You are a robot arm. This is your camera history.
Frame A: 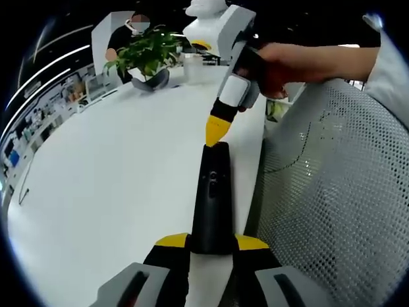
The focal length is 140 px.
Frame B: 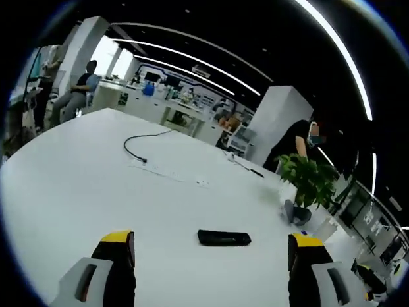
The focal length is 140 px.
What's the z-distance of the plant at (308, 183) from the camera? Approx. 51.1 centimetres
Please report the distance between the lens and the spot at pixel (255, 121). Approx. 323.8 centimetres
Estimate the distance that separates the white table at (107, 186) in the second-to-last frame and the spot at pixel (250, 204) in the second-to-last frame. Approx. 20.3 centimetres
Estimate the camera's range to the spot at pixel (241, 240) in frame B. Approx. 30.1 centimetres
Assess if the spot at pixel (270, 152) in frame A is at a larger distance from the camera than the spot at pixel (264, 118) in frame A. No
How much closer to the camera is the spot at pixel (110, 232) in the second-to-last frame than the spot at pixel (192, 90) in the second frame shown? 417.8 centimetres
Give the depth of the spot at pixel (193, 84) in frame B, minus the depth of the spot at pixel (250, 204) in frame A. 419.6 centimetres
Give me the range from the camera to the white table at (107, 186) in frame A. Approx. 17.1 centimetres
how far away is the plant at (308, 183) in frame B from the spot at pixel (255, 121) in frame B Approx. 298.2 centimetres
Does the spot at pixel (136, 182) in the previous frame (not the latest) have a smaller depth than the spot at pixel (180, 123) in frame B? Yes
